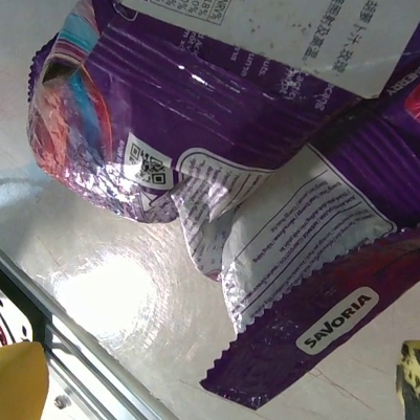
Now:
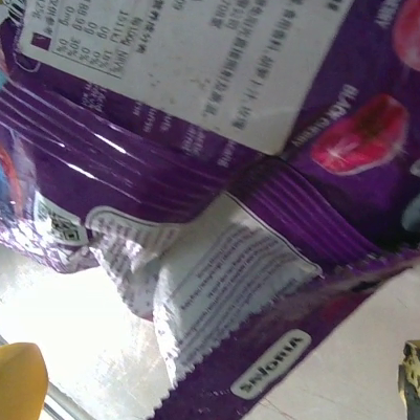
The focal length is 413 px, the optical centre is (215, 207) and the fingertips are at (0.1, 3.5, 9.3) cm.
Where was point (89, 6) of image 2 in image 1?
out of view
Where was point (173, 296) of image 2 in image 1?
[245, 249]
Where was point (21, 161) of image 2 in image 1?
[117, 105]
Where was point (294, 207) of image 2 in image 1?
[378, 161]
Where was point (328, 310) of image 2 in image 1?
[401, 269]
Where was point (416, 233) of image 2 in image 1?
out of view
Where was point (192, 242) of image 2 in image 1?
[268, 196]
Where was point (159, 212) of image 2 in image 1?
[252, 155]
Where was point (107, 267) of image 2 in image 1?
[185, 215]
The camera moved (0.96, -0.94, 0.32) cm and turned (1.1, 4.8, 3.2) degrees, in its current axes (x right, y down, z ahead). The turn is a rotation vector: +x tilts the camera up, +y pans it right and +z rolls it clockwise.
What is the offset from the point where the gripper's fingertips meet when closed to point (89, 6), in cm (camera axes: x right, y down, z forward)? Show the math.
Match in image 1: out of view, so can't triangulate
Depth ~ 7.7 cm
Right of the camera = (x - centre x) * depth / focal length = (89 - 215) * 7.7 / 413 = -2.3 cm
Down from the camera = (y - centre y) * depth / focal length = (6 - 207) * 7.7 / 413 = -3.7 cm
From the fingertips = (right, down, depth) - fingertips = (-2.3, -3.7, 7.7) - (0.1, 3.5, 9.3) = (-2.4, -7.2, -1.6) cm
Between the fingers? no
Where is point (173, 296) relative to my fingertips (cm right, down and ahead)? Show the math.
Match in image 1: (245, 249)
Lens distortion: small
Corrected for the turn = (245, 249) rotated by (-1.1, -4.8, -3.2) degrees = (213, 256)
Shift in x = 213 - 173 = 40 px
Pixels from centre = 213 - 215 = -2 px
Depth = (focal length * move right - pixels from centre * move ahead) / shift = (413 * 0.96 - (-2) * 0.32) / 40 = (396.48 - (-0.64)) / 40 = 397.12 / 40 = 9.9 cm
Right of the camera = (x - centre x) * depth / focal length = (173 - 215) * 9.9 / 413 = -1.0 cm
Down from the camera = (y - centre y) * depth / focal length = (296 - 207) * 9.9 / 413 = 2.1 cm
From the fingertips = (right, down, depth) - fingertips = (-1.0, 2.1, 9.9) - (0.1, 3.5, 9.3) = (-1.1, -1.4, 0.6) cm
Between the fingers? maybe
